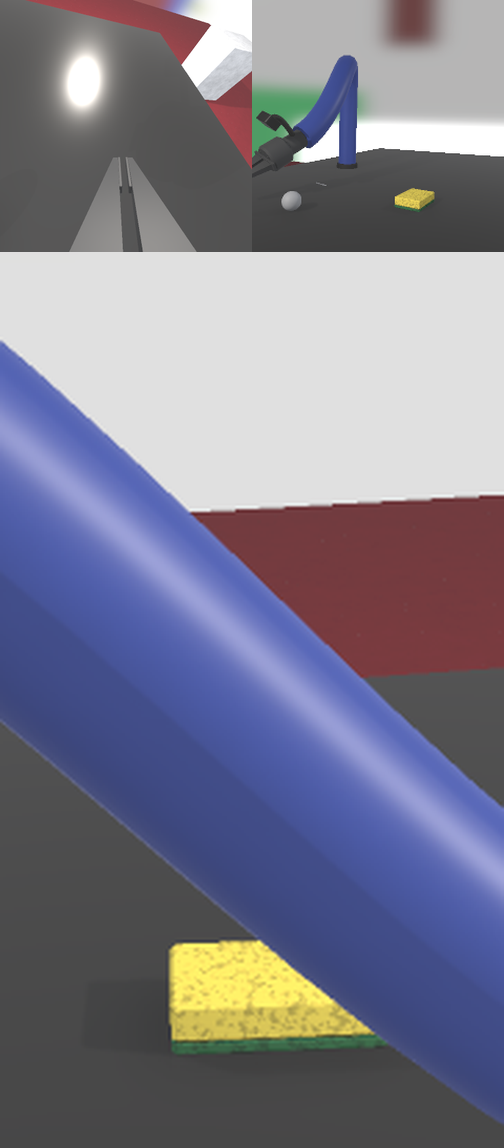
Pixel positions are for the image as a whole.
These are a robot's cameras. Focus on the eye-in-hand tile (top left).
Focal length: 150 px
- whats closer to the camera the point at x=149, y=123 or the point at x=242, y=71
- the point at x=149, y=123
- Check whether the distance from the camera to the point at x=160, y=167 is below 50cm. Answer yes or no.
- yes
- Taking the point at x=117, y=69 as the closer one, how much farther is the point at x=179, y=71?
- approximately 9.1cm
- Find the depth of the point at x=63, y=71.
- approximately 26.5cm
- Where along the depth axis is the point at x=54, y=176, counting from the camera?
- approximately 16.6cm
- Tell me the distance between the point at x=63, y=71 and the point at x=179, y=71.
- approximately 30.5cm
